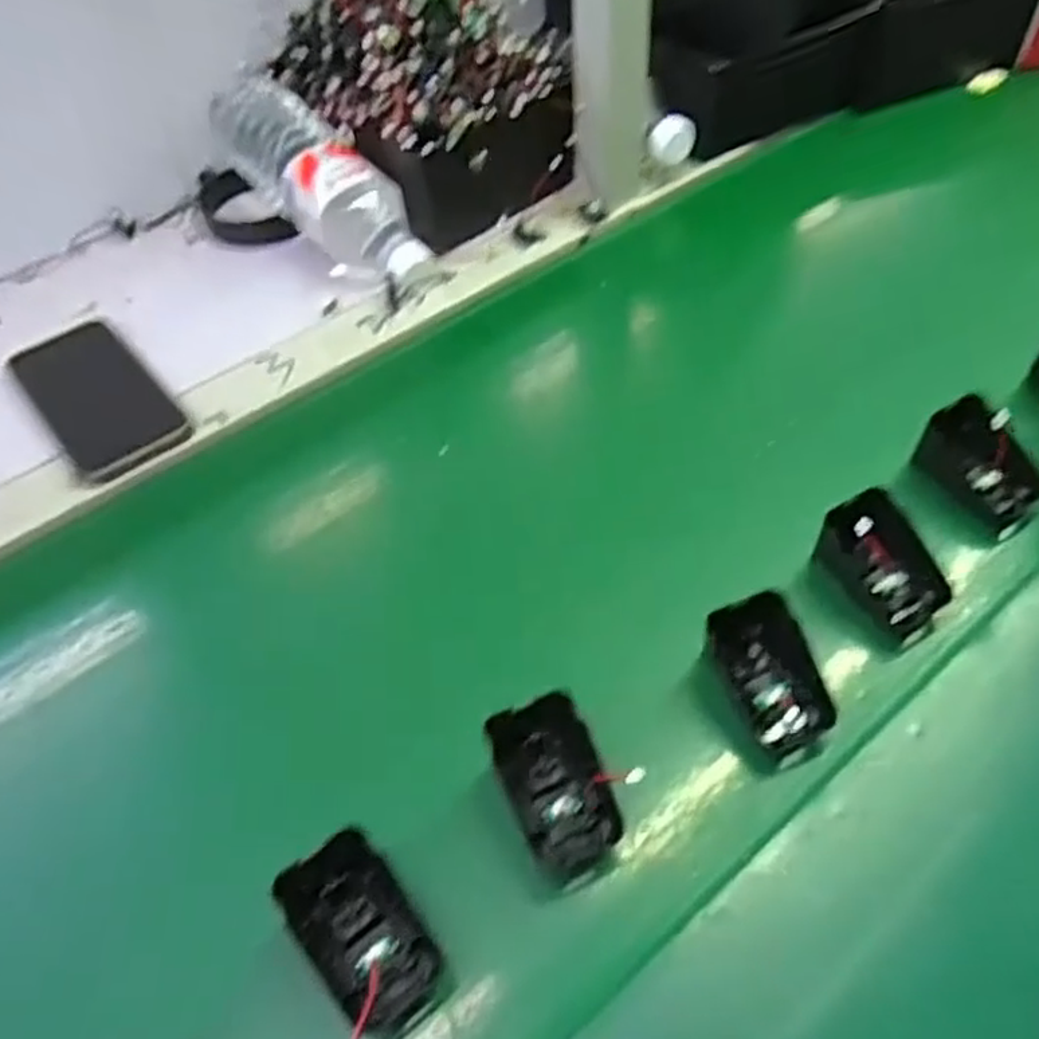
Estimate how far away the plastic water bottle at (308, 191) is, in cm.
67.8
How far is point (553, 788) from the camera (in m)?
0.369
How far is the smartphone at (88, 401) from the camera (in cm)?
60.3
